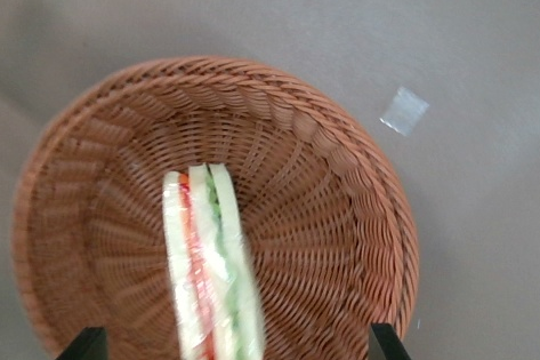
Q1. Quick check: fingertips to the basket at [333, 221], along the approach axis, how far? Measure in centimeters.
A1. 16.8 centimeters

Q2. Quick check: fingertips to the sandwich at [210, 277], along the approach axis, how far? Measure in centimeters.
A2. 10.6 centimeters

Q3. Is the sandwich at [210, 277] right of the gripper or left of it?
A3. left

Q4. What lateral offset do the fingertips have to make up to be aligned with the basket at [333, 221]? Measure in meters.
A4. 0.062 meters to the right

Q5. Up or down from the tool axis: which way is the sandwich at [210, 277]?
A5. down

